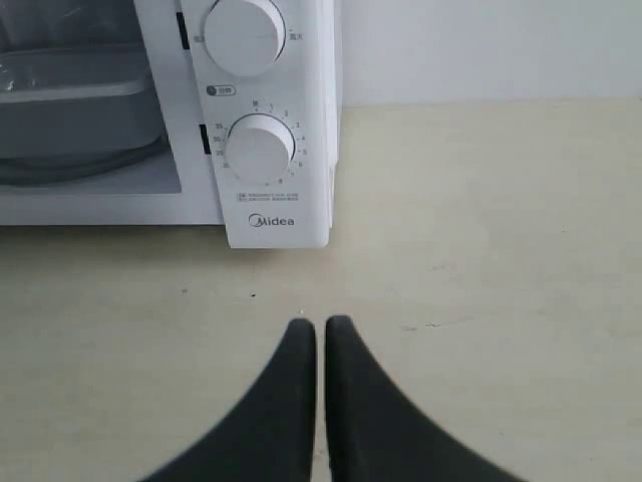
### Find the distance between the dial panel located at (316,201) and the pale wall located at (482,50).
Around 34 centimeters, point to point.

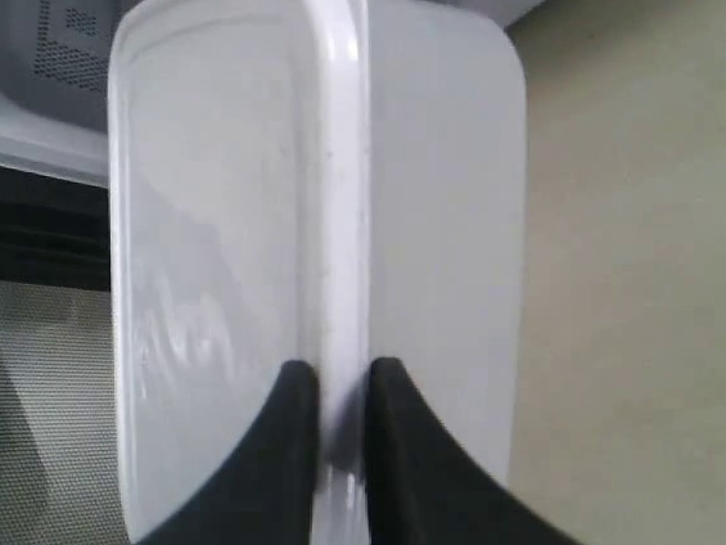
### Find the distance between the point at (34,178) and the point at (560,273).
Around 28 centimeters, point to point.

